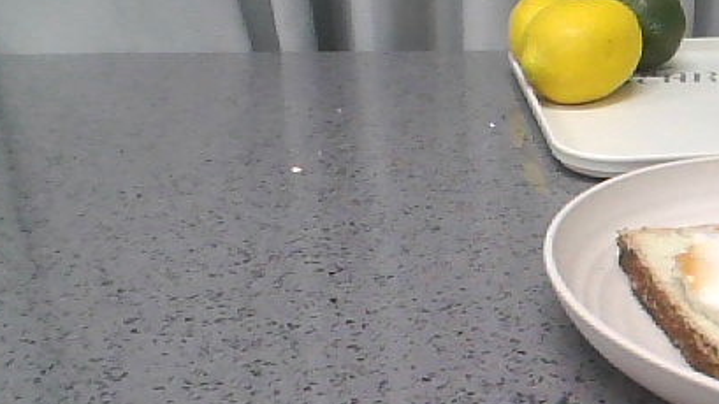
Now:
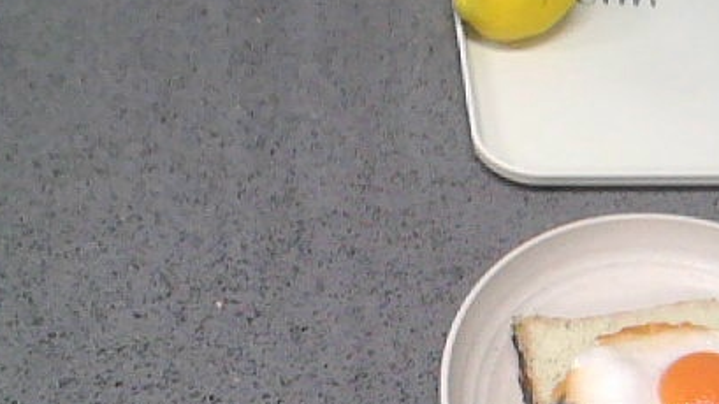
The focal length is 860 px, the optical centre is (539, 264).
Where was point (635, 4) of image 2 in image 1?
[696, 81]
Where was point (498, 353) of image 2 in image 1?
[605, 272]
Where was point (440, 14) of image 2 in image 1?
[510, 99]
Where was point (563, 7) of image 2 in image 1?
[627, 64]
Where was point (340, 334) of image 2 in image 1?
[427, 276]
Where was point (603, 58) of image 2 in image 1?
[673, 109]
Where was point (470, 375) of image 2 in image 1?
[576, 277]
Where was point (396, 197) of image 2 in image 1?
[479, 193]
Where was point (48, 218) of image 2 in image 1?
[127, 220]
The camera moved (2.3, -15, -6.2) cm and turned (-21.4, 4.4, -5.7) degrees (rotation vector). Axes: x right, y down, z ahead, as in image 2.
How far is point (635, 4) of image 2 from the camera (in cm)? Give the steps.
Match in image 1: (696, 81)
Lens distortion: small
Without the rotation = (696, 81) rotated by (21.4, -4.4, 5.7) degrees = (686, -280)
Shift in y = -280 − 4 = -284 px
Pixels from centre = -280 − 264 = -544 px
Depth = (focal length × move down − pixels from centre × move ahead) ÷ shift = (860 × (-15) − (-544) × (-6.2)) ÷ (-284) = (-12900 − 3372.8) ÷ (-284) = -16272.8 ÷ (-284) = 57.3 cm
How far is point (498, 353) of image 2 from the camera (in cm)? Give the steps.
Match in image 1: (605, 272)
Lens distortion: small
Without the rotation = (605, 272) rotated by (21.4, -4.4, 5.7) degrees = (556, -59)
Shift in y = -59 − 353 = -412 px
Pixels from centre = -59 − 264 = -323 px
Depth = (focal length × move down − pixels from centre × move ahead) ÷ shift = (860 × (-15) − (-323) × (-6.2)) ÷ (-412) = (-12900 − 2002.6) ÷ (-412) = -14902.6 ÷ (-412) = 36.2 cm
